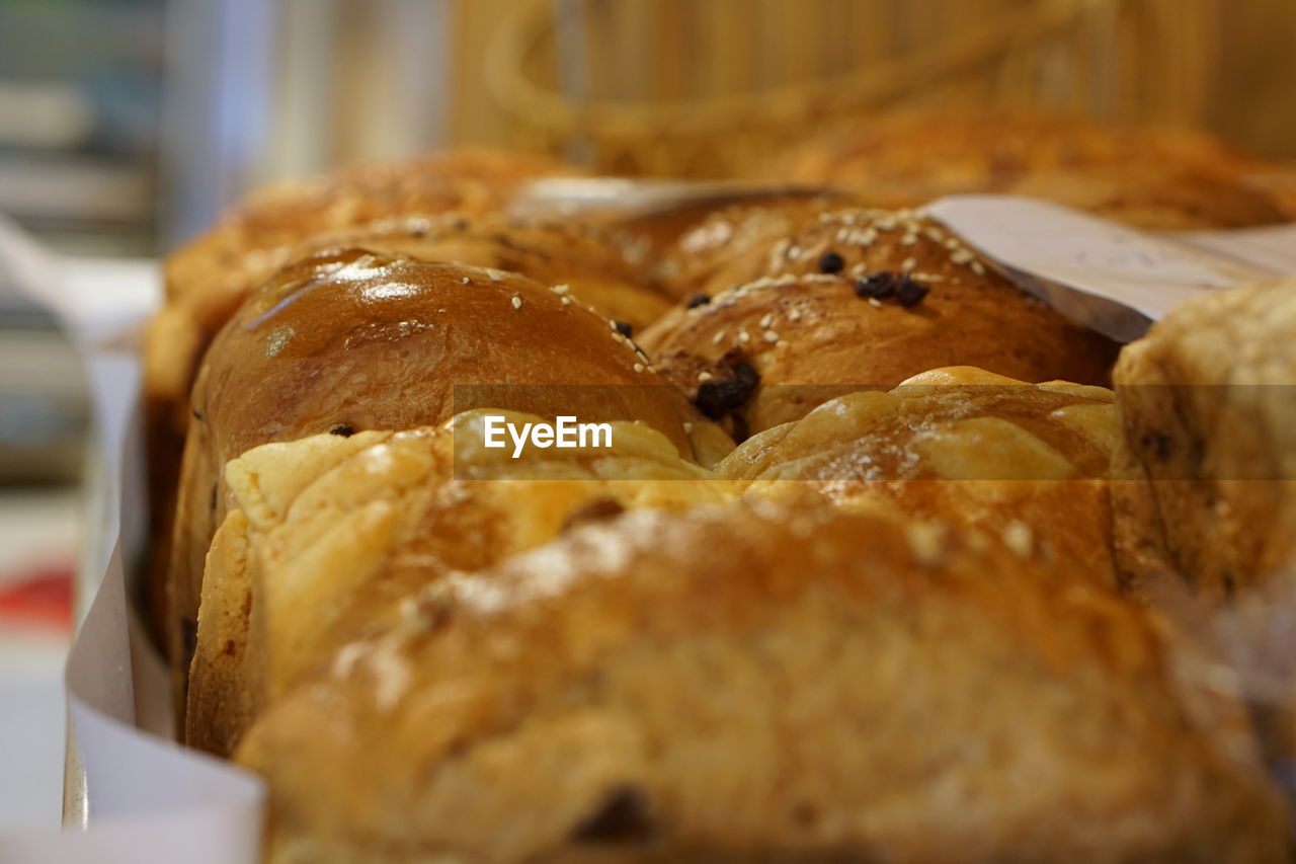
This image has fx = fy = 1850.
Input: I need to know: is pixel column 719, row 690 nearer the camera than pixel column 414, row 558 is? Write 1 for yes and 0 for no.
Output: 1
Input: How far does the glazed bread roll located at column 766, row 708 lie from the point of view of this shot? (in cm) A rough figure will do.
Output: 22 cm
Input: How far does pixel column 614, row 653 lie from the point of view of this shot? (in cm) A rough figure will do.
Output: 22 cm
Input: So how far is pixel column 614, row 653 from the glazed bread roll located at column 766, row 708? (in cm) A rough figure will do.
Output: 2 cm
